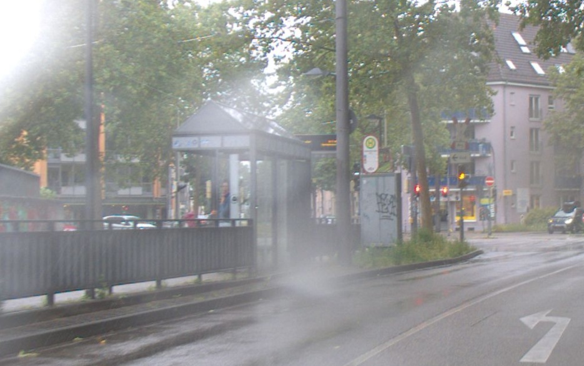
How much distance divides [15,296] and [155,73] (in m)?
36.5

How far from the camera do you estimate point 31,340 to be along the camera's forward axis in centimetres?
1086

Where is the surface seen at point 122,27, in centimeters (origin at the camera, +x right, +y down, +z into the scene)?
(-802, -703, 4871)

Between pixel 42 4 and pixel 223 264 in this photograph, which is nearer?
pixel 223 264

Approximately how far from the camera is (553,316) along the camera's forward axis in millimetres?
12199

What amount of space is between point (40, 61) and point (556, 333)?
1529 inches

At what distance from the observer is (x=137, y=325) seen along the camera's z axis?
1285 centimetres

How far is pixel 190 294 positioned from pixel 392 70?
1899 centimetres

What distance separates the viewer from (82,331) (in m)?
11.9

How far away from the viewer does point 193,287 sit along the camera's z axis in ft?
52.2

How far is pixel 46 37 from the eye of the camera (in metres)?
46.5

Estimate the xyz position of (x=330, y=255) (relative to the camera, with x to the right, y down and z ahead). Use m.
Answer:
(0.93, 1.67, 24.41)

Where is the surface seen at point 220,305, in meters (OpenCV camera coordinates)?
(-1.07, 1.76, 15.42)

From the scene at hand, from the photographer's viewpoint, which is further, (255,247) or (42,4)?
(42,4)

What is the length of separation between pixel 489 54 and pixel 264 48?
752cm

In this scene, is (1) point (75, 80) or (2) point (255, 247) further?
(1) point (75, 80)

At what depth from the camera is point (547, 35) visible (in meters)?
25.0

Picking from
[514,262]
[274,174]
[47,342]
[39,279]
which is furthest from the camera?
[514,262]

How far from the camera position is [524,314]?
12774mm

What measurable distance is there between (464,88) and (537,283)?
17.3 metres

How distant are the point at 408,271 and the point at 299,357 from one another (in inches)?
628

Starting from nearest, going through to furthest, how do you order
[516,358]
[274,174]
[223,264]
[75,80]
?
1. [516,358]
2. [223,264]
3. [274,174]
4. [75,80]

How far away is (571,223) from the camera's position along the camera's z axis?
6658 centimetres
